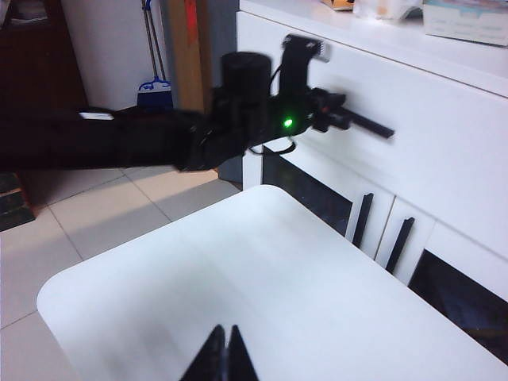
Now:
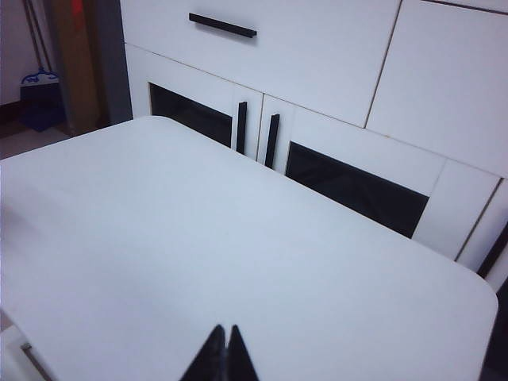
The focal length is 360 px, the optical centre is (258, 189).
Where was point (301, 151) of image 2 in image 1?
[436, 262]
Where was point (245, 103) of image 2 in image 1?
[372, 196]
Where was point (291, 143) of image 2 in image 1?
[425, 251]
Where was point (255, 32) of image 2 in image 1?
[392, 132]
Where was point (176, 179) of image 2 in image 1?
[290, 287]
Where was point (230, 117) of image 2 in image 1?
[350, 203]
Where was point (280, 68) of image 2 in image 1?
[422, 175]
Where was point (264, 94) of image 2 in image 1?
[396, 196]
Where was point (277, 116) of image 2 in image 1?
[411, 220]
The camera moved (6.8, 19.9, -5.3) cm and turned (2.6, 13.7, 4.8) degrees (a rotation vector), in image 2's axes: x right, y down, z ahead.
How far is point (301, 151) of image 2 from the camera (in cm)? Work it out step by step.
In image 1: (436, 262)
Lens distortion: small
With the camera's turn undone = (436, 262) rotated by (-2.6, -13.7, -4.8) degrees = (345, 262)
Shift in y = 262 - 151 = 111 px
Pixels from centre = 262 - 189 = 73 px
Depth = (focal length * move down - pixels from centre * move ahead) / shift = (360 * 19.9 - 73 * (-5.3)) / 111 = (7164 - (-386.9)) / 111 = 7550.9 / 111 = 68.0 cm
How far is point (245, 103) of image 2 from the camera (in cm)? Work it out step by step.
In image 1: (372, 196)
Lens distortion: small
With the camera's turn undone = (372, 196) rotated by (-2.6, -13.7, -4.8) degrees = (283, 206)
Shift in y = 206 - 103 = 103 px
Pixels from centre = 206 - 189 = 17 px
Depth = (focal length * move down - pixels from centre * move ahead) / shift = (360 * 19.9 - 17 * (-5.3)) / 103 = (7164 - (-90.1)) / 103 = 7254.1 / 103 = 70.4 cm
